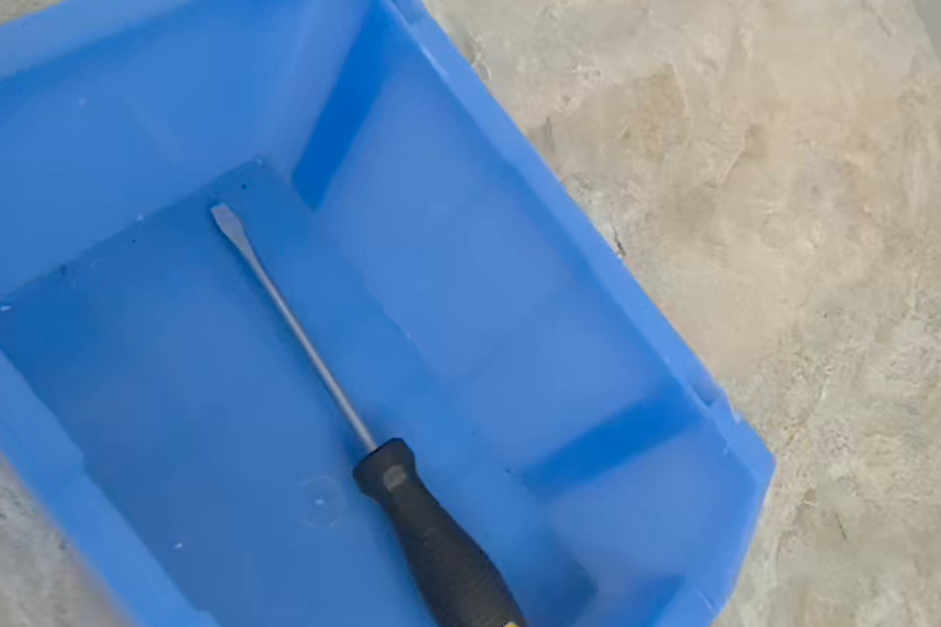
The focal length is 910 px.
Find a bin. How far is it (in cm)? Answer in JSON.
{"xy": [87, 368], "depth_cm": 27.3}
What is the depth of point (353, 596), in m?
0.295
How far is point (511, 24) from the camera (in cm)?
42.1
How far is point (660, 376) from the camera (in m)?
0.267
